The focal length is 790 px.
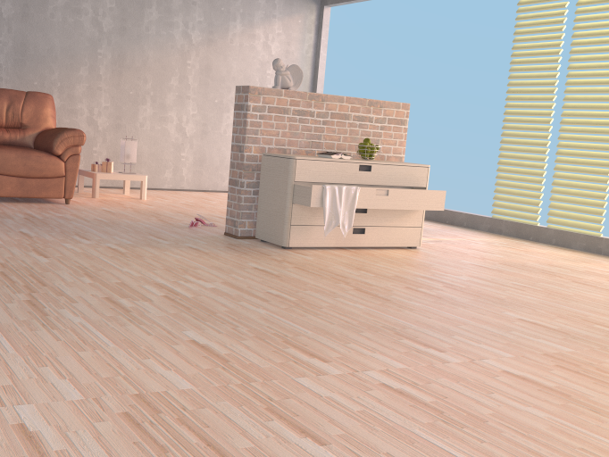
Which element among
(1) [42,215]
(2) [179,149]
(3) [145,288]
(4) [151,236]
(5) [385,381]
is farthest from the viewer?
(2) [179,149]

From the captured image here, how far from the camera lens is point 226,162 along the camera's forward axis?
31.1 ft

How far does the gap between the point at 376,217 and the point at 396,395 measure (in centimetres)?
324

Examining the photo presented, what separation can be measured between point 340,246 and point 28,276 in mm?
2384

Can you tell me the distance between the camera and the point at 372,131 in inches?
237

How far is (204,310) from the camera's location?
129 inches

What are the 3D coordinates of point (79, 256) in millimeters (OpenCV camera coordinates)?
(-1233, 153, 4260)

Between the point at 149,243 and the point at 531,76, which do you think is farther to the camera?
the point at 531,76

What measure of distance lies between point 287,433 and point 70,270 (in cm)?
220

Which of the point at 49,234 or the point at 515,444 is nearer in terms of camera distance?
the point at 515,444

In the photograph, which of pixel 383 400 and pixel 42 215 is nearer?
pixel 383 400

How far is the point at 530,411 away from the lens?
2371 millimetres

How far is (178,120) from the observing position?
29.7ft

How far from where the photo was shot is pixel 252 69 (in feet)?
31.1

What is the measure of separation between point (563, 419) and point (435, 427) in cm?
44

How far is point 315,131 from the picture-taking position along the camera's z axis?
574 centimetres

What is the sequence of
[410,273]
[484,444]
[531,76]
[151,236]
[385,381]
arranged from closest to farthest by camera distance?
[484,444]
[385,381]
[410,273]
[151,236]
[531,76]

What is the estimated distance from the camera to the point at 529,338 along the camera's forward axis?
330 cm

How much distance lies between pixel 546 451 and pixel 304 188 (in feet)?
10.4

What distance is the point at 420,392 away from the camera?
2445 millimetres

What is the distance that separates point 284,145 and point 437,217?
2.89 m

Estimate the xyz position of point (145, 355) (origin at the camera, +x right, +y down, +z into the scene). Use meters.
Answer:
(-0.52, 0.42, 2.55)

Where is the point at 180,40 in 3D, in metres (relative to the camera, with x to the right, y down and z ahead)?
(-1.40, -2.12, 8.93)
